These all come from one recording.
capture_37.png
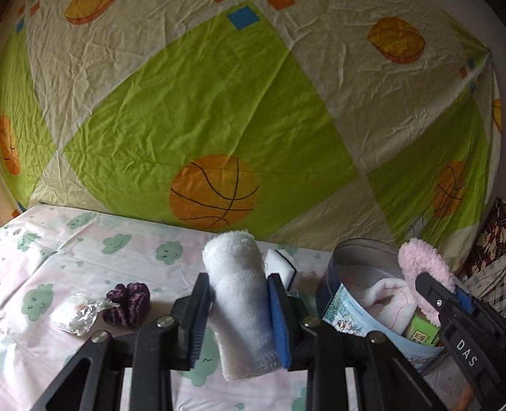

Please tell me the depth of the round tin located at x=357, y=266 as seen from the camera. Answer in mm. 389
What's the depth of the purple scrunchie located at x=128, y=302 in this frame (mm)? 184
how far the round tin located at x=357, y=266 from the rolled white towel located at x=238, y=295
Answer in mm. 369
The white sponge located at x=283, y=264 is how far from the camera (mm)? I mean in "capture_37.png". 274
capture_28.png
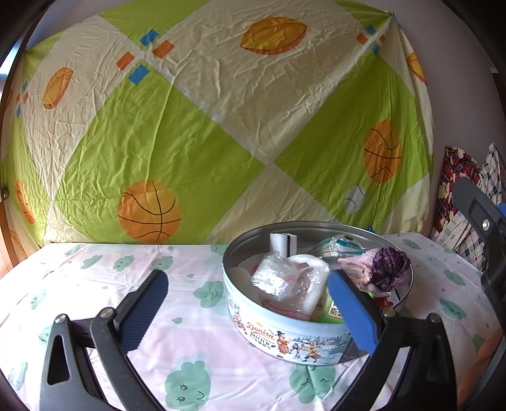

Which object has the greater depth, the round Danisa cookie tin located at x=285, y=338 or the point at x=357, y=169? point at x=357, y=169
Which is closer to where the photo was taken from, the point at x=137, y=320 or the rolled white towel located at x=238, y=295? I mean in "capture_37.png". rolled white towel located at x=238, y=295
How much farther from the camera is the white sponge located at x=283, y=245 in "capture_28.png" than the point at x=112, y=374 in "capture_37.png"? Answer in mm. 245
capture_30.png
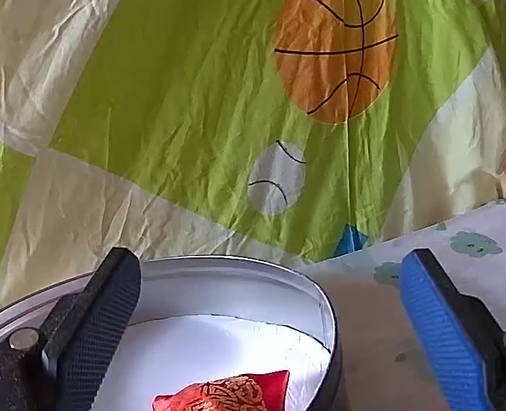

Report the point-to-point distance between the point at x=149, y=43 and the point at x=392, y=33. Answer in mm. 242
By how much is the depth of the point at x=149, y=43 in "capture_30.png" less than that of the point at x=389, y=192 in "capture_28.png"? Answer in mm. 55
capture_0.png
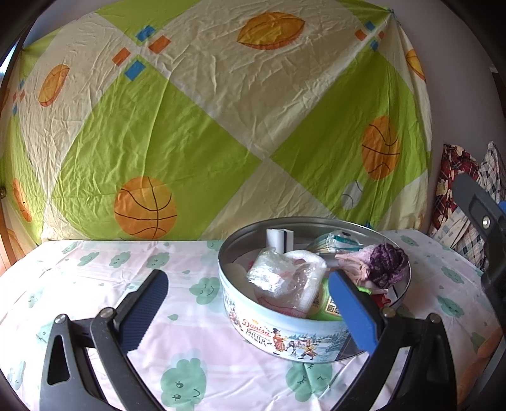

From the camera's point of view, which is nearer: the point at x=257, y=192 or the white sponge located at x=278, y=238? white sponge located at x=278, y=238
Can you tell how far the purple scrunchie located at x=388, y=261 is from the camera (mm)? 188
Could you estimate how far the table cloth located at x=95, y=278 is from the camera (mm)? 260
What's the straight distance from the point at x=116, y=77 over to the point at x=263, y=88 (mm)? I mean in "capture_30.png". 137
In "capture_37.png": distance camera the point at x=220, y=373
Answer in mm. 163
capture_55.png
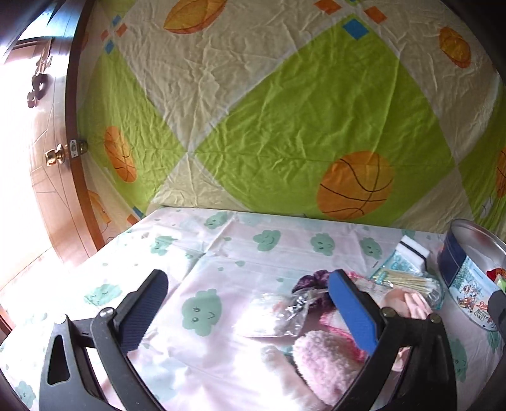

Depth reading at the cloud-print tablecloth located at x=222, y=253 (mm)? 298
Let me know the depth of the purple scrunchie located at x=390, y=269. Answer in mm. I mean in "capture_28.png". 187
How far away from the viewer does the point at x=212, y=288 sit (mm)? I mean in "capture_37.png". 105
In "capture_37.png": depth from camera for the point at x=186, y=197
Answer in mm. 355
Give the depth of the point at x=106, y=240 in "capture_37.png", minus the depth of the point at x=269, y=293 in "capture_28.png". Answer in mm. 120
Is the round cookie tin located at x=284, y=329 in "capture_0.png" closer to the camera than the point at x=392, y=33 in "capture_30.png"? Yes.
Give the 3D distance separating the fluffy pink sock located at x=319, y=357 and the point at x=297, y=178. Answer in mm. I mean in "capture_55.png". 277
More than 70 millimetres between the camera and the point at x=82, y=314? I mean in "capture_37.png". Yes.
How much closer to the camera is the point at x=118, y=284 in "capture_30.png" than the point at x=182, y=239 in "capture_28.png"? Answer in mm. 307
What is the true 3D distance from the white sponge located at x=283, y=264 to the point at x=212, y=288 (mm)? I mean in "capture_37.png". 183
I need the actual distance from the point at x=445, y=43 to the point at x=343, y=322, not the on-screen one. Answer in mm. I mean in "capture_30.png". 298
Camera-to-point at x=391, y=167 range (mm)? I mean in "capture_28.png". 380
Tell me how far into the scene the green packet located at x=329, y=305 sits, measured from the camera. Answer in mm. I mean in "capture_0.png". 172
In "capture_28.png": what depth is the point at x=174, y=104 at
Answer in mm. 295
